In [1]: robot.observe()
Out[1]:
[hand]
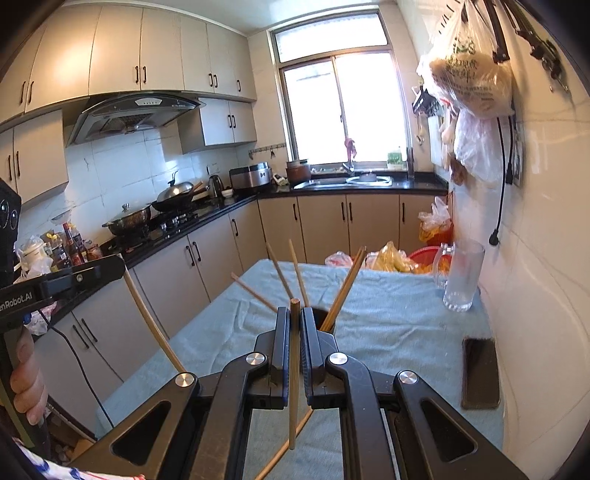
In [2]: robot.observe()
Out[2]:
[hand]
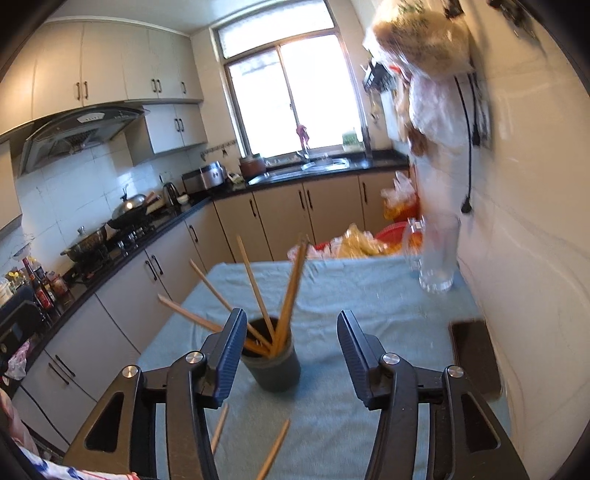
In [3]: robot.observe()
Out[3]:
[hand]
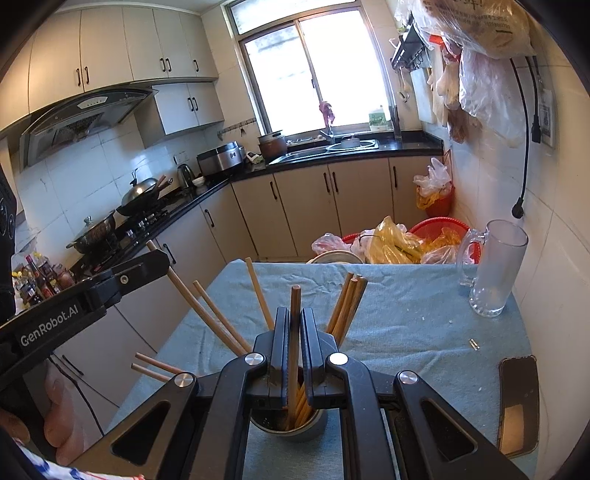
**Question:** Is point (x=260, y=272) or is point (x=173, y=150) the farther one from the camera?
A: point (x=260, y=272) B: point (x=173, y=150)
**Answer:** B: point (x=173, y=150)

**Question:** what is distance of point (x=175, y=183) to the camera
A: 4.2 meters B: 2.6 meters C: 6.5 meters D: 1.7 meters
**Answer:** D: 1.7 meters

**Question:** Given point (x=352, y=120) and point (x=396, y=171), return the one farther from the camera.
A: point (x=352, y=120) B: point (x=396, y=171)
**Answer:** A: point (x=352, y=120)

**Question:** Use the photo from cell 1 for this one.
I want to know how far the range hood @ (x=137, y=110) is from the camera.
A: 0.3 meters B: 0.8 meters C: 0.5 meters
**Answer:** B: 0.8 meters

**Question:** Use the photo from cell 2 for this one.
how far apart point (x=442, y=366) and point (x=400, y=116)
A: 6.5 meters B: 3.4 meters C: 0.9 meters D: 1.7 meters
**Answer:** C: 0.9 meters

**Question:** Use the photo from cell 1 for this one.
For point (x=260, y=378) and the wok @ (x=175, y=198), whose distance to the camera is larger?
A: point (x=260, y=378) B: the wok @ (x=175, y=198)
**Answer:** B: the wok @ (x=175, y=198)

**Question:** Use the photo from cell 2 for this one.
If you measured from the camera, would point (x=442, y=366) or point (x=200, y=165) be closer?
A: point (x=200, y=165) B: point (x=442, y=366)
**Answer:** B: point (x=442, y=366)

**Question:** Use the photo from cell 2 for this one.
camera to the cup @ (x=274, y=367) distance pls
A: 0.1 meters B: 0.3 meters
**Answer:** B: 0.3 meters

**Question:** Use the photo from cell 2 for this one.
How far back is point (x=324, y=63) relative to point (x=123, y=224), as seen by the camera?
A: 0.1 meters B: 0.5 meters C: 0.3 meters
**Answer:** C: 0.3 meters

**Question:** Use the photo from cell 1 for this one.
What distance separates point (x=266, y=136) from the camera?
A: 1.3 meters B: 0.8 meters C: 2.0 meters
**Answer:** C: 2.0 meters

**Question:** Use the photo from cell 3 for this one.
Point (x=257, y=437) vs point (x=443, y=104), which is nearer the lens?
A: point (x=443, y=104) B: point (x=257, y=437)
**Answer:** B: point (x=257, y=437)

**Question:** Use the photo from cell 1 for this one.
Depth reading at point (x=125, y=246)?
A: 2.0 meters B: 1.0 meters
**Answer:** B: 1.0 meters

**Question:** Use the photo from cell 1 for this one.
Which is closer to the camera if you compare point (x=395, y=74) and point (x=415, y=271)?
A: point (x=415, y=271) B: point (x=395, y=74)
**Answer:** A: point (x=415, y=271)

